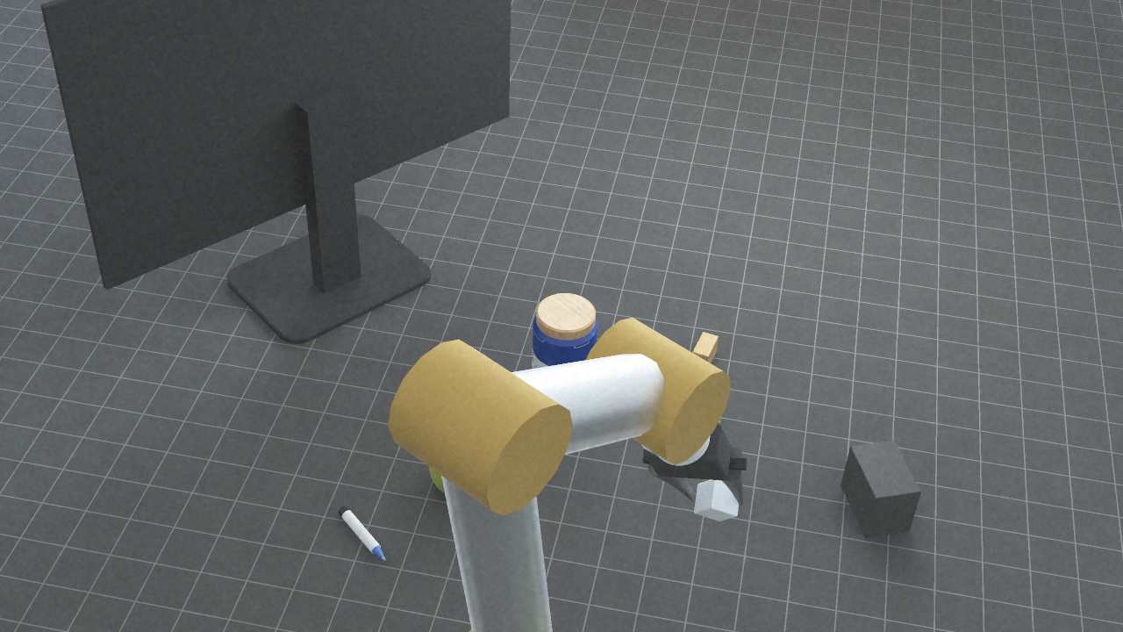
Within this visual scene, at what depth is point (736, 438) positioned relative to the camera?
168.4 cm

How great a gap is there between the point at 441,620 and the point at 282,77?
0.625 meters

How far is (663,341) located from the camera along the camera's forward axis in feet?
3.903

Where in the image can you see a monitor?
(268, 132)

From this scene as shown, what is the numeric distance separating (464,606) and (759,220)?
75.5 centimetres

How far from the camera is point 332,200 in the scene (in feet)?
5.748

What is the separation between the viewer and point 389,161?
1.818 metres

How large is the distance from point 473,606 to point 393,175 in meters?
1.005

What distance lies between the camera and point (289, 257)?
1.882 meters

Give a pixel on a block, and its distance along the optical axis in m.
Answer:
(706, 347), 1.759 m

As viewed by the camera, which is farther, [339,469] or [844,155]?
[844,155]

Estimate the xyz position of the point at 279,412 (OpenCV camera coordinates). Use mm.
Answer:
(-326, 112, 1687)

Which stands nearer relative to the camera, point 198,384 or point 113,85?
point 113,85

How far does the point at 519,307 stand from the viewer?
184.1cm

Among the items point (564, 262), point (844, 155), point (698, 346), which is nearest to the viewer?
point (698, 346)

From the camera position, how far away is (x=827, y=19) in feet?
7.900

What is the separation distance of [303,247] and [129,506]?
0.457m

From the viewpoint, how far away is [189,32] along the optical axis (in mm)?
1523

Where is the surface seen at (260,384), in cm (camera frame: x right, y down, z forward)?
(-35.5, 8.0, 172.1)
